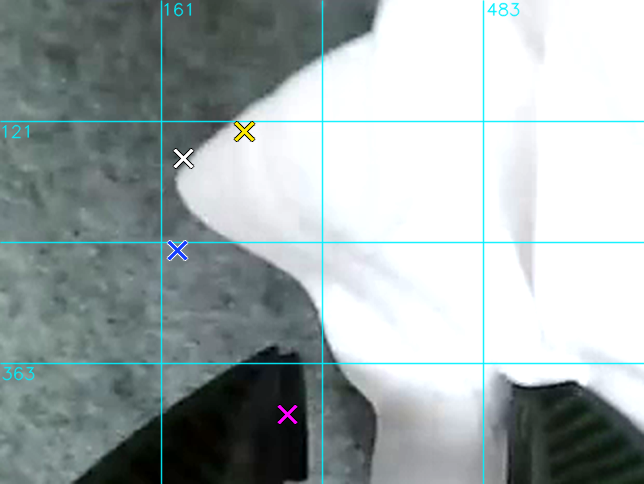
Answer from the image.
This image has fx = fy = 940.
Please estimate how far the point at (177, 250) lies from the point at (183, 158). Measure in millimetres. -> 15
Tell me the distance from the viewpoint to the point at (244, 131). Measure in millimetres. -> 110
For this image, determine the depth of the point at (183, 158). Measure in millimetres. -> 116
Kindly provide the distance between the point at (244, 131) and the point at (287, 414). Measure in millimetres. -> 37
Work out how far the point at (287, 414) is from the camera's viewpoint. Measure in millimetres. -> 122
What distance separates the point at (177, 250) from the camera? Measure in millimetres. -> 125
